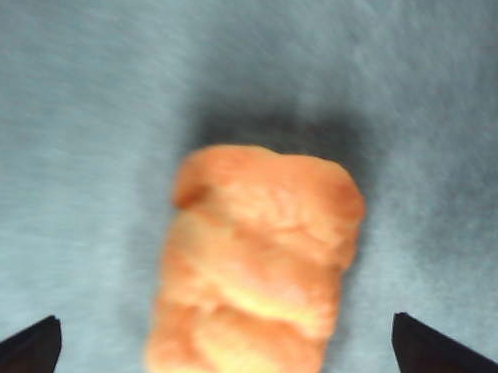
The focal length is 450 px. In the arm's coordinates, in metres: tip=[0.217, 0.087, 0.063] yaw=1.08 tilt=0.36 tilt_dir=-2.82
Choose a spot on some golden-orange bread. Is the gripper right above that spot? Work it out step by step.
Golden-orange bread: pixel (259, 251)
Going straight down, the gripper lands at: (229, 328)
Offset right in the image ≈ 0.007 m
Offset up in the image ≈ 0.021 m
Image right, in the arm's axes = (cos(yaw), sin(yaw)) = (cos(1.08), sin(1.08)) = (0.471, 0.882)
Image up, in the arm's axes = (-sin(yaw), cos(yaw)) = (-0.882, 0.471)
Move = offset right * image right + offset up * image up = 0.007 * (0.471, 0.882) + 0.021 * (-0.882, 0.471) = (-0.015, 0.016) m
Target = tip + move = (0.217, 0.087) + (-0.015, 0.016) = (0.202, 0.103) m
Distance to move = sqrt((-0.015)^2 + 0.016^2) = 0.022 m
Lined up (within 0.02 m)? 0.022 >= 0.02, so no
